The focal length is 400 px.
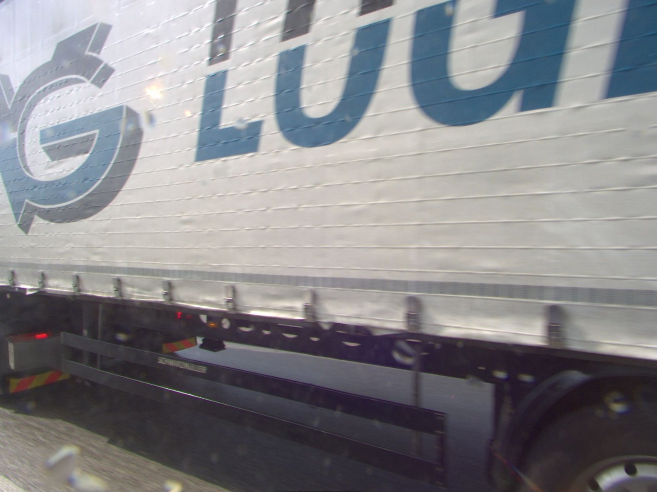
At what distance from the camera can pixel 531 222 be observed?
1598 mm

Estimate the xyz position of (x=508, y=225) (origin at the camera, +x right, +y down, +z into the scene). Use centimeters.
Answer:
(67, -7, 152)

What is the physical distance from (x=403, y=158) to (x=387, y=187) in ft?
0.46

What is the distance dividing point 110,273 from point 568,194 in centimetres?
285

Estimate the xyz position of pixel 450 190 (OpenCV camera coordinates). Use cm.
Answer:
(49, -21, 164)

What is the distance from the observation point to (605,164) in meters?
1.47

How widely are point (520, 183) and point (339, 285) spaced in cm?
87

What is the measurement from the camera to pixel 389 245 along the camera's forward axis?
5.92 ft

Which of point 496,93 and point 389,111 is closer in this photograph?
point 496,93

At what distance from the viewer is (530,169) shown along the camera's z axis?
153cm

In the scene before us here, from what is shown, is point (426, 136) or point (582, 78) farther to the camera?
point (426, 136)

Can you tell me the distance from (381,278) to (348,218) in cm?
37

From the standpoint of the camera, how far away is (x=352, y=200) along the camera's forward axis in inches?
77.9

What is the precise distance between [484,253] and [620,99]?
685mm

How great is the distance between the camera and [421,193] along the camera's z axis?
177 cm

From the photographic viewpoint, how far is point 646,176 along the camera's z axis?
4.57 feet

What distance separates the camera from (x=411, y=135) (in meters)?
1.83

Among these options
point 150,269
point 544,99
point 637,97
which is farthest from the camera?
point 150,269

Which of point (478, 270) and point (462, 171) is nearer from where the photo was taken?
point (478, 270)

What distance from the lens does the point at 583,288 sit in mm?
1470

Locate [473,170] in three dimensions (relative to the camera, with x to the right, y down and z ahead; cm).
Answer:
(60, -30, 170)

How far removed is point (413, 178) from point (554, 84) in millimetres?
610

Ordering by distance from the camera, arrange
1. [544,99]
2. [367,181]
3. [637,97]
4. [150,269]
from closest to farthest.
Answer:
1. [637,97]
2. [544,99]
3. [367,181]
4. [150,269]
